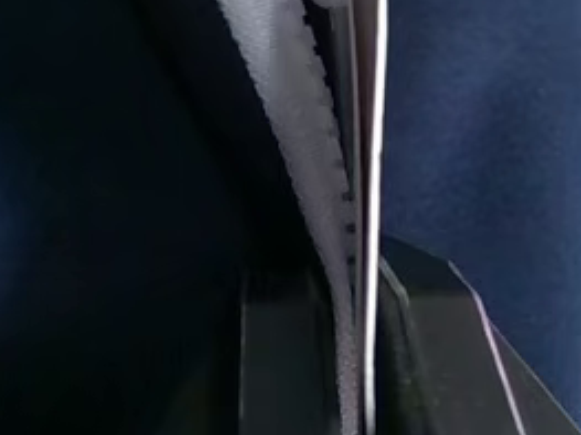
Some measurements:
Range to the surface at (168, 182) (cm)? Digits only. 9.1
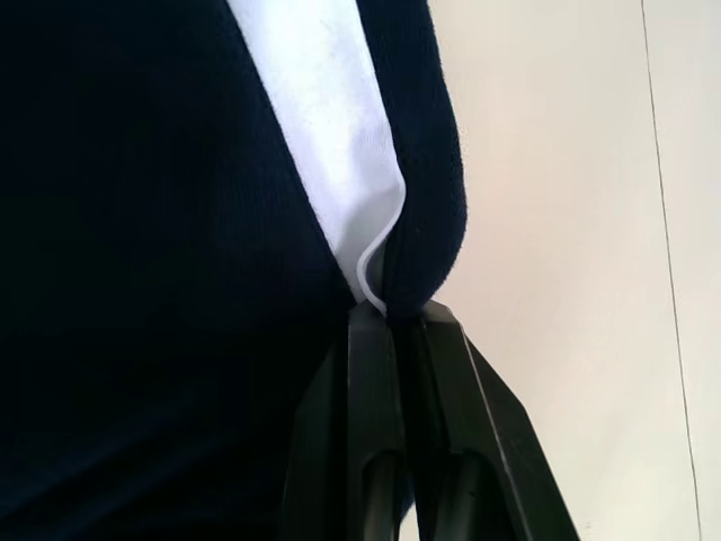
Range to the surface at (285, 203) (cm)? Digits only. 8.2
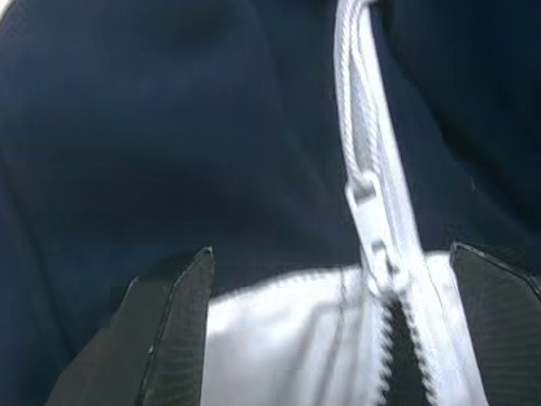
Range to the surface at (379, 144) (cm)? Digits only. 13.4
